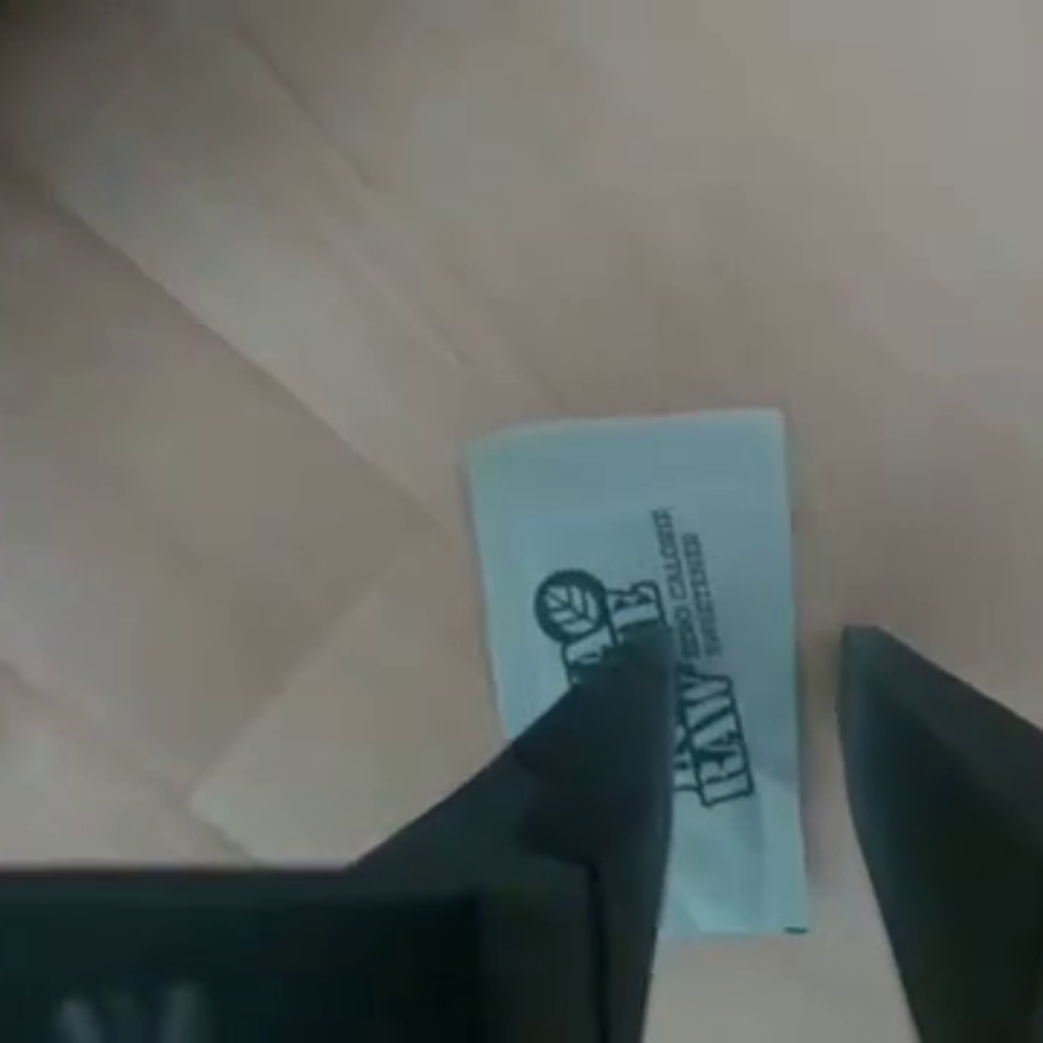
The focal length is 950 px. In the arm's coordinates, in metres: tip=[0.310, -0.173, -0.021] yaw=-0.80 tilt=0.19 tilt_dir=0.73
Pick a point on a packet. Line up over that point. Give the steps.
Packet: pixel (711, 580)
Spot straight below the gripper: (739, 681)
Offset right in the picture ≈ -0.004 m
Offset up in the picture ≈ 0.014 m
Picture right, in the arm's axes = (cos(yaw), sin(yaw)) = (cos(-0.80), sin(-0.80)) = (0.697, -0.717)
Picture up, in the arm's axes = (-sin(yaw), cos(yaw)) = (0.717, 0.697)
Move = offset right × picture right + offset up × picture up = -0.004 × (0.697, -0.717) + 0.014 × (0.717, 0.697) = (0.007, 0.013) m
Goal = tip + move = (0.310, -0.173) + (0.007, 0.013) = (0.317, -0.160) m
Length of the move = √(0.007² + 0.013²) = 0.015 m
Already lined up (within 0.02 m)? 0.015 < 0.02, so yes
